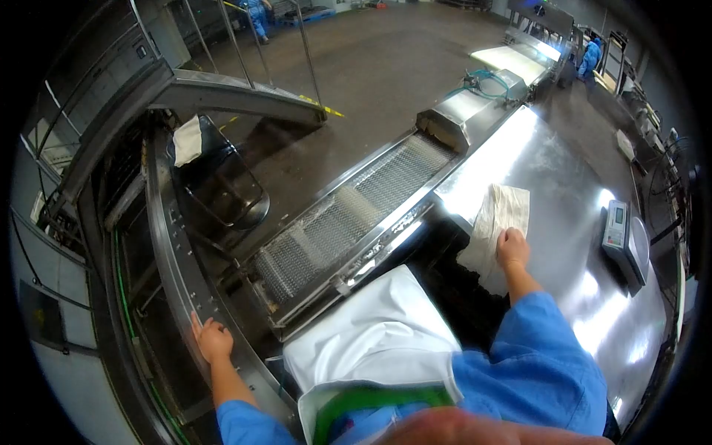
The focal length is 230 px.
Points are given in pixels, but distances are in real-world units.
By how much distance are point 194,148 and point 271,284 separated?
0.97 m

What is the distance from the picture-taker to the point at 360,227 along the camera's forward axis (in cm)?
56.4

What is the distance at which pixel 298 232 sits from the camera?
0.60 metres

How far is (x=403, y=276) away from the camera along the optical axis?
2.176 feet

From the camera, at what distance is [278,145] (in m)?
1.74

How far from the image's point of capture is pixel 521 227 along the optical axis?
496 mm

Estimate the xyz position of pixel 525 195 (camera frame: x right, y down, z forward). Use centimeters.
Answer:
(48.1, -7.6, 50.9)

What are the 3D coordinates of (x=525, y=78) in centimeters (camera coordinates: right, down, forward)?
(93.2, -79.0, 78.5)

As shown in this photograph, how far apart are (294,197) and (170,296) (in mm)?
1115

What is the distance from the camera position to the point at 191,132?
93.0 centimetres

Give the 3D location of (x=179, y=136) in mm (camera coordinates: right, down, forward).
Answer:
(-954, -469, 891)

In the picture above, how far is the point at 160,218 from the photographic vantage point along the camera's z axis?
1.904 feet

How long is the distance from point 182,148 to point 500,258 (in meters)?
1.44

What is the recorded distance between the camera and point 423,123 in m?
0.67

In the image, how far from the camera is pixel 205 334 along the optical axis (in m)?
0.40

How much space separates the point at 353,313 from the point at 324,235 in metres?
0.26

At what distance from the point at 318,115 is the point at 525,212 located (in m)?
1.62

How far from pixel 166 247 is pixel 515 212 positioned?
103.4 centimetres
